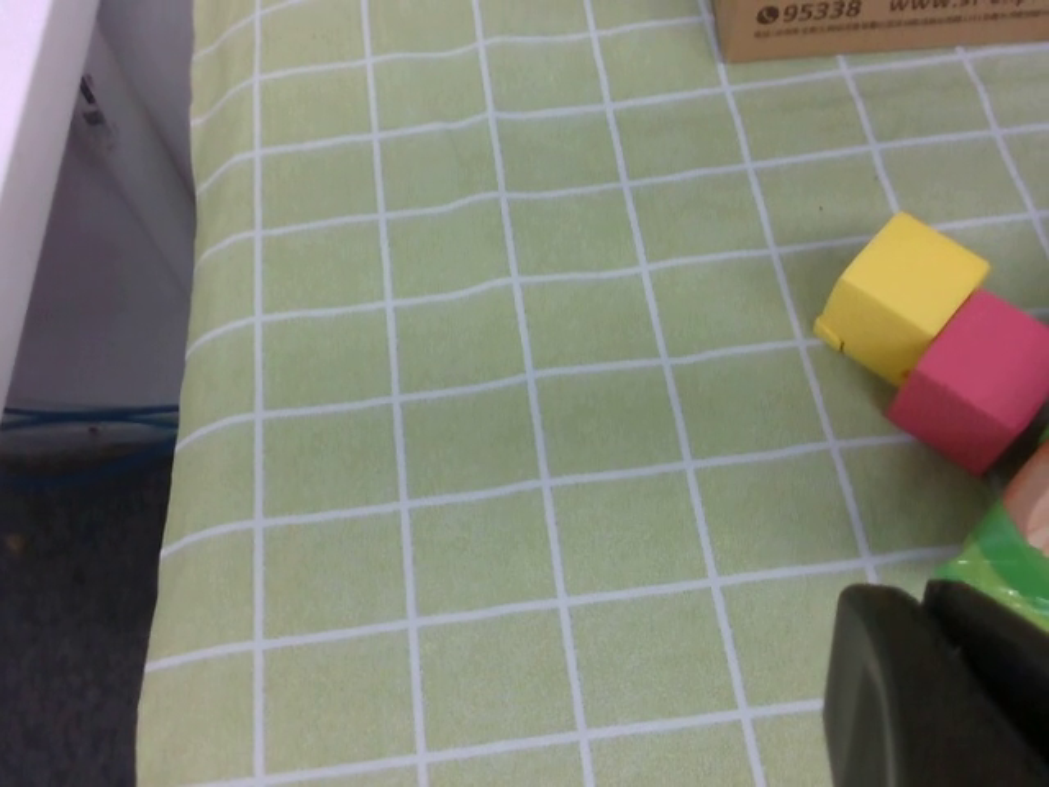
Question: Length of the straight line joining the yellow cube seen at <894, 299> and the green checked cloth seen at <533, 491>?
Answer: It's about 135 mm.

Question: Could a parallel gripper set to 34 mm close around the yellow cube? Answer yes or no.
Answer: no

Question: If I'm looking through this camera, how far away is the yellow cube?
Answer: The camera is 325 mm from the yellow cube.

